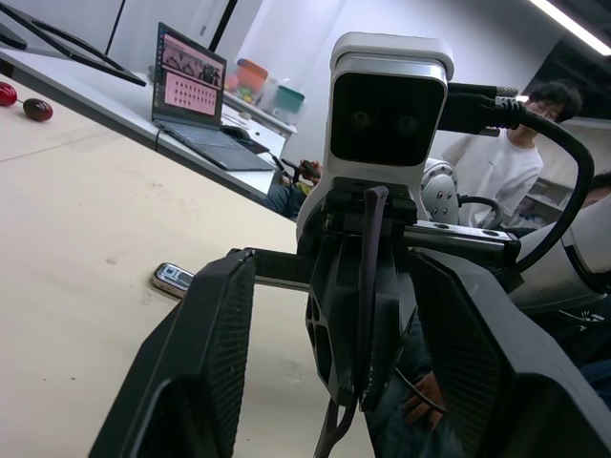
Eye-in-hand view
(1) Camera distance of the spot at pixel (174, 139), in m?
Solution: 0.865 metres
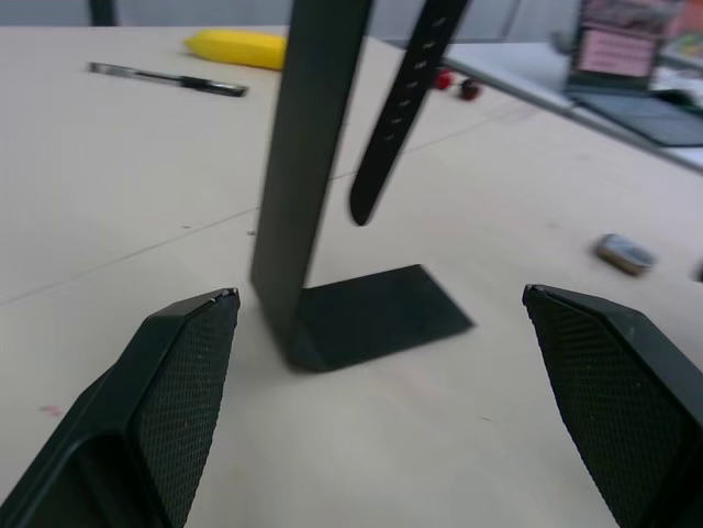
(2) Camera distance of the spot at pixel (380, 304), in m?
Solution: 0.243 metres
